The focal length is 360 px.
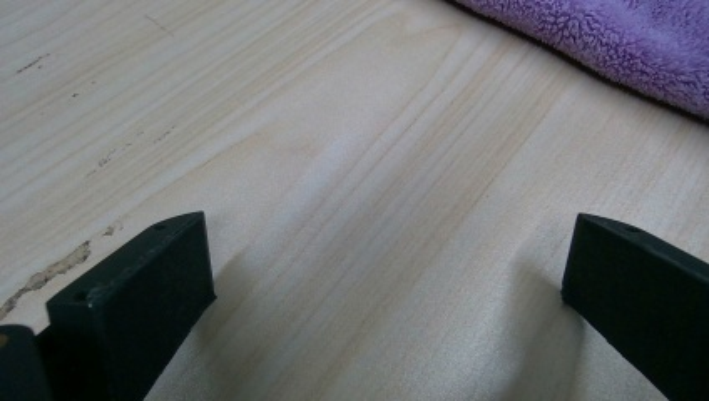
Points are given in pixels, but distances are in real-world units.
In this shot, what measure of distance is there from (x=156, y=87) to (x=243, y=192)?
0.06 meters

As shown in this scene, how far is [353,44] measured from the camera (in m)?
0.14

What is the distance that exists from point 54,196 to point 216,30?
83 millimetres

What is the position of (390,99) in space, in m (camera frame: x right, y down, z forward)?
(0.013, -0.036, 0.128)

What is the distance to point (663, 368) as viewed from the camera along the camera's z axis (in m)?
0.06

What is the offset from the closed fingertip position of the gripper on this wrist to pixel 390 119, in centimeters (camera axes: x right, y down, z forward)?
(0.3, -3.5, 1.0)

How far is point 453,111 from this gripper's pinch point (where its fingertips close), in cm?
4.7

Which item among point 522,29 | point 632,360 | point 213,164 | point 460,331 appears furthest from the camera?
point 522,29

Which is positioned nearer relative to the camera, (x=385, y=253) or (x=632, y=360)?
(x=632, y=360)

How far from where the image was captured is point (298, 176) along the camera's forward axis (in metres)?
0.11

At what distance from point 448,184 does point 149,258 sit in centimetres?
8.3

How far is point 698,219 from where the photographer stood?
0.353 ft

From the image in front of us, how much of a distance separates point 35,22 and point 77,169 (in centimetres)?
8.1

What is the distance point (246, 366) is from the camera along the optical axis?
89 mm

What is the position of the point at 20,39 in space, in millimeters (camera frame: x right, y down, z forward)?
(-130, -63, 141)

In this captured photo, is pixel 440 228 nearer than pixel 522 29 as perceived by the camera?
Yes

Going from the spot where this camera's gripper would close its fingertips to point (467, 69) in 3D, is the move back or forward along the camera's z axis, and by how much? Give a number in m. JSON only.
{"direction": "forward", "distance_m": 0.021}

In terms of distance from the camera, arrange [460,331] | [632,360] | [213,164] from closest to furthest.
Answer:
[632,360] → [460,331] → [213,164]

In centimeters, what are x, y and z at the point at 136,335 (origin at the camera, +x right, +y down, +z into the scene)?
(-3.6, 2.2, 6.0)

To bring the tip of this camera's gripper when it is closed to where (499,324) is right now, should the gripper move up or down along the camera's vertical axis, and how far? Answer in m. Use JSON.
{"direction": "down", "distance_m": 0.025}

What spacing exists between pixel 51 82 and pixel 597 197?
0.627 feet

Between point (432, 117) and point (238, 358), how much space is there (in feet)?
0.31

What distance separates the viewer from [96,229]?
0.10 meters

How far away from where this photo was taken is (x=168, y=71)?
5.27 inches

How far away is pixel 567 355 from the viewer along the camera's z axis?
0.09m

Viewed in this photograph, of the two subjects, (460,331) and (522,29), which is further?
(522,29)

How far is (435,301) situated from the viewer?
0.317 feet
